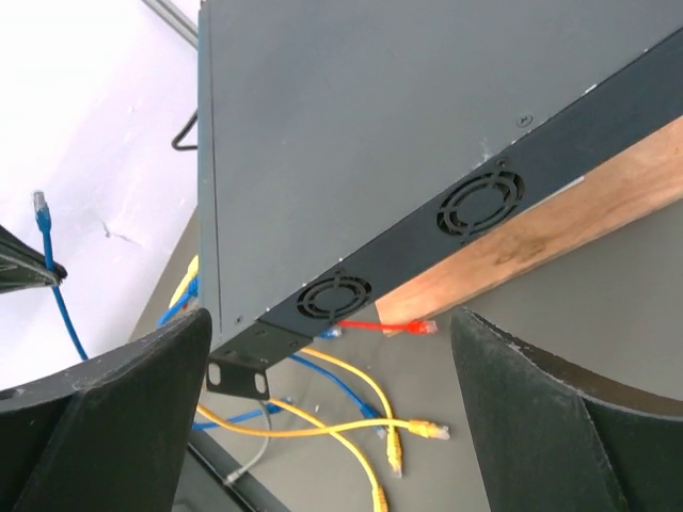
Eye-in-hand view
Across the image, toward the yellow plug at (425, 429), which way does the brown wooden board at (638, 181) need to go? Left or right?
Left.

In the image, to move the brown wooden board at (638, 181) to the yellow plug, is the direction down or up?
Down.

